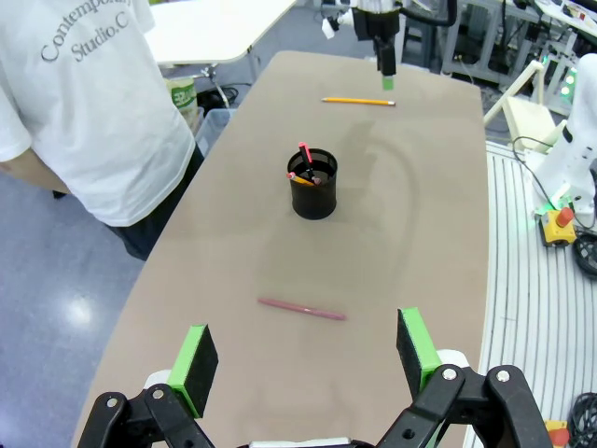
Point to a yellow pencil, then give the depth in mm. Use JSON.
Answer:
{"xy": [359, 101], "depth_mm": 778}

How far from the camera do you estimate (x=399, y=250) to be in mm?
573

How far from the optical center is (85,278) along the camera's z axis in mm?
1626

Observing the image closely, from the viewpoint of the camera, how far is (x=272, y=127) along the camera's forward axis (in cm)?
74.8

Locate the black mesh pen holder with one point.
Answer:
[312,189]

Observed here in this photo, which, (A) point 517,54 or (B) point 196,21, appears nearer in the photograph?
(B) point 196,21

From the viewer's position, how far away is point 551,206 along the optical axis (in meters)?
0.73

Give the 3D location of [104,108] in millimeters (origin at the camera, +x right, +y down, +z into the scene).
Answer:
(-388, -239, 561)

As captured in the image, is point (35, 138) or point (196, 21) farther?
point (196, 21)

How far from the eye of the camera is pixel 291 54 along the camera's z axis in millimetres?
914

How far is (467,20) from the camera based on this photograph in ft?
7.15

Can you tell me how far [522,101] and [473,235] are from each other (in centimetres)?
92.7

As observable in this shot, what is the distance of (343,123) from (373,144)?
0.09m

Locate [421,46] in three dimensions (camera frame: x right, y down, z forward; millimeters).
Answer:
(1019, -1566, 2474)

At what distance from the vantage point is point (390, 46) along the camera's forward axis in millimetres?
569

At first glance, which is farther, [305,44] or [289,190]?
[305,44]

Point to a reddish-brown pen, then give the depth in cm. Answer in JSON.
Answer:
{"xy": [300, 309], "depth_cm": 52.6}

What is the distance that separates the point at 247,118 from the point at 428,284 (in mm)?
547

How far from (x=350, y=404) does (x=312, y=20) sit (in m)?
3.48

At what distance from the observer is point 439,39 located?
7.215 ft
